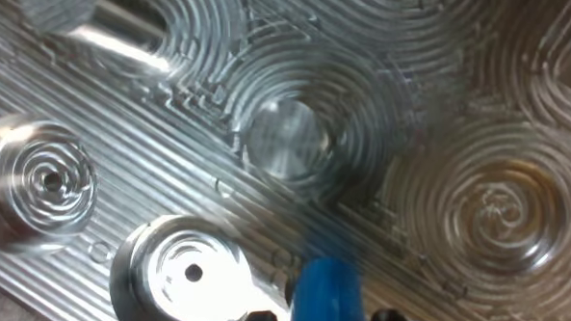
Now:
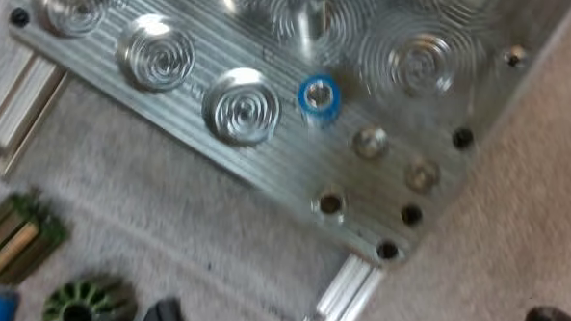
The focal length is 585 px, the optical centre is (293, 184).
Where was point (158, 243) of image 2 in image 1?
out of view
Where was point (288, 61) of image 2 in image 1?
[262, 202]
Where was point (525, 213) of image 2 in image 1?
out of view
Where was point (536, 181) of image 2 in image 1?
out of view
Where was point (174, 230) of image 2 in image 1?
out of view
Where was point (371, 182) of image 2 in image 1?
out of view
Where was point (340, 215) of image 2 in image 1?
out of view
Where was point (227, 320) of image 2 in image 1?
out of view
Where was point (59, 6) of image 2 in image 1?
out of view
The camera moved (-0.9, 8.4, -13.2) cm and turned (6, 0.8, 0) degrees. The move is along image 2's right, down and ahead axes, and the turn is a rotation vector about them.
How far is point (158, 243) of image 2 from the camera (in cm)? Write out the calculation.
Same point in image 1: out of view, so can't triangulate
Depth by eye ≈ 35.7 cm
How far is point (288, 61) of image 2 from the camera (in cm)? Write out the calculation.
Same point in image 1: (262, 202)
Lens distortion: small
Without the rotation = (262, 202) rotated by (-6, -0.8, 0) degrees = (253, 264)
Shift in y = 264 - 61 = 203 px
Pixels from centre = 264 - 184 = 80 px
Depth = (focal length * move down - pixels from centre * move ahead) / shift = (585 * 8.4 - 80 * (-13.2)) / 203 = (4914 - (-1056)) / 203 = 5970 / 203 = 29.4 cm
